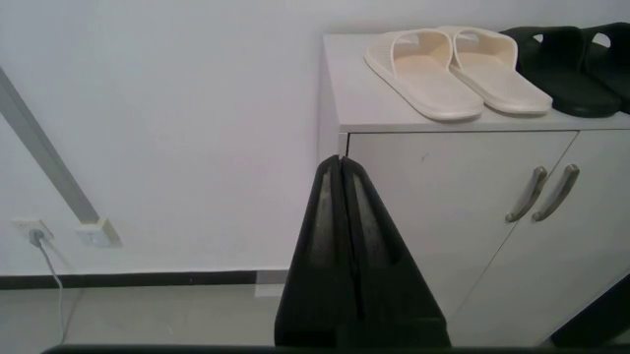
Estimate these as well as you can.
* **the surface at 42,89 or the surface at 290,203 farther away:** The surface at 290,203
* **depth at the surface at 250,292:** 82cm
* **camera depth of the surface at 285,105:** 51cm
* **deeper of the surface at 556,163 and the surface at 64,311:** The surface at 64,311
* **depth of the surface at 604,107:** 28cm
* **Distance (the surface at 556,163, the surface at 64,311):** 101cm
